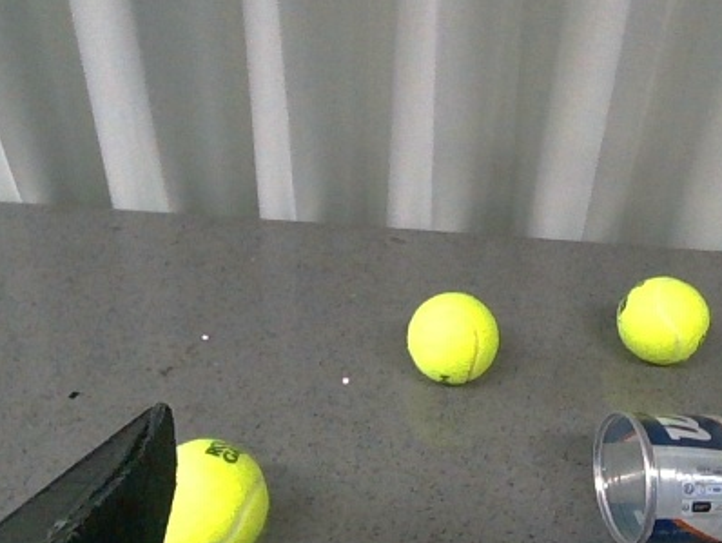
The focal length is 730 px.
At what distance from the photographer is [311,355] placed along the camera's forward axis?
56.3 cm

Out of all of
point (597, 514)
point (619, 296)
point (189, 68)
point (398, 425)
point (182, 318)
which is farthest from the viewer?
point (189, 68)

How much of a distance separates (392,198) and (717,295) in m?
0.327

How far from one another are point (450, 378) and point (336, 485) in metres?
0.118

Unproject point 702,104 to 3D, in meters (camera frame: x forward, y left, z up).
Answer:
(0.666, -0.322, 0.157)

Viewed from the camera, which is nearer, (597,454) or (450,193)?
(597,454)

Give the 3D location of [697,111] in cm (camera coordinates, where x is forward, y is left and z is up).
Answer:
(67.0, -31.9, 15.1)

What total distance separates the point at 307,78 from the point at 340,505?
1.328 ft

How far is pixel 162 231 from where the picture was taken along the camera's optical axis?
73.2 cm

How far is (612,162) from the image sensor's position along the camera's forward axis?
690 mm

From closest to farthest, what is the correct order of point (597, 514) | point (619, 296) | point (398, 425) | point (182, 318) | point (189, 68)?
point (597, 514) → point (398, 425) → point (182, 318) → point (619, 296) → point (189, 68)

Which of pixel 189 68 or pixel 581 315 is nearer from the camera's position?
pixel 581 315

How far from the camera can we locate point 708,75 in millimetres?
652

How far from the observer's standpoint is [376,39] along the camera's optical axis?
664 millimetres

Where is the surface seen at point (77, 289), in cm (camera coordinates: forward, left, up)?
(63.5, 24.4, -1.6)

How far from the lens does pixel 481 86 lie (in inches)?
26.55

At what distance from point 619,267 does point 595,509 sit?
324 millimetres

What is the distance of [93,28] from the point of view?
0.670 metres

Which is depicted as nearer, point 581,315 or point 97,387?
point 97,387

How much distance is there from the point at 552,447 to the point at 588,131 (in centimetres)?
32.4

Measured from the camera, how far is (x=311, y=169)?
2.409 feet

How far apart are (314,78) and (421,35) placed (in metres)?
0.109

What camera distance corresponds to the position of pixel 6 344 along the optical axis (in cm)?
56.6
